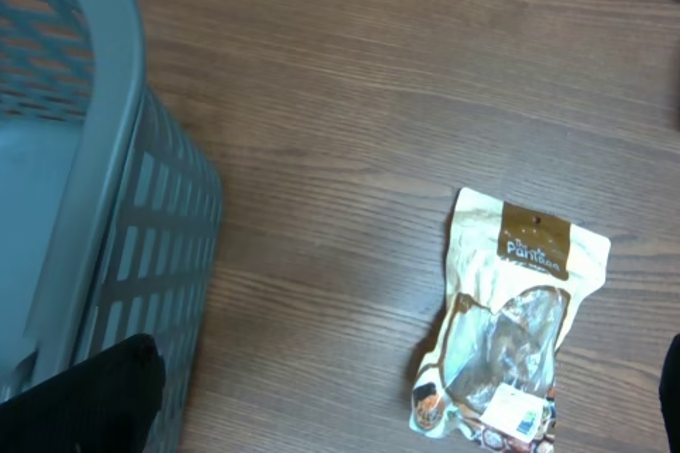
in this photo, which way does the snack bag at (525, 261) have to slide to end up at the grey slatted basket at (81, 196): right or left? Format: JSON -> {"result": "left"}
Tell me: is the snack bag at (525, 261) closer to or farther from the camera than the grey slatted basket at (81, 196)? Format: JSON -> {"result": "farther"}
